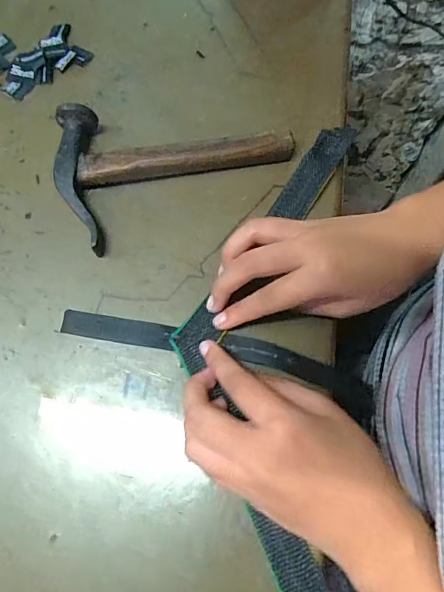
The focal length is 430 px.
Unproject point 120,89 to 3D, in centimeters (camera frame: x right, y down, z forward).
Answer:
(-9.2, -18.6, 36.7)

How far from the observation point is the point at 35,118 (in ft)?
1.16

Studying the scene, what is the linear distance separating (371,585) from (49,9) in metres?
0.52

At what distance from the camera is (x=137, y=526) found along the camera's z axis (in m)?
0.27

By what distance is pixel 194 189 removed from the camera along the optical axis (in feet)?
1.11

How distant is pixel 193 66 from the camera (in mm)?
377

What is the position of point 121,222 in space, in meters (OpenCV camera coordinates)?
(-0.078, -0.058, 0.327)

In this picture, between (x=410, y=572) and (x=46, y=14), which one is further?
(x=46, y=14)

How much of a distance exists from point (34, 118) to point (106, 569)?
1.112 ft

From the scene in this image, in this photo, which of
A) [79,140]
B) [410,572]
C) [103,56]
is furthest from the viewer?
[103,56]

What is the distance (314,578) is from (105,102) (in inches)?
14.93

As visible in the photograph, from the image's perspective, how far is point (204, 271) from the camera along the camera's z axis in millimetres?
314

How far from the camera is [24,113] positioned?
35.7cm

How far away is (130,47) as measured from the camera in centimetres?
38.0

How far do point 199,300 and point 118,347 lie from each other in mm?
65

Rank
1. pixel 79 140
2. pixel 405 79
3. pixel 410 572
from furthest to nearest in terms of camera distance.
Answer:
pixel 405 79
pixel 79 140
pixel 410 572

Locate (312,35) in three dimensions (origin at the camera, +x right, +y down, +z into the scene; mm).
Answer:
(86, -250, 389)

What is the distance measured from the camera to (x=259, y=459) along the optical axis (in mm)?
229

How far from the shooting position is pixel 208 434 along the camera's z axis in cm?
24.1

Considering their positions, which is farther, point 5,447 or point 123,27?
point 123,27

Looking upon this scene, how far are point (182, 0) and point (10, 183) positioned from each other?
0.25m

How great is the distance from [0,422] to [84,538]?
90 mm
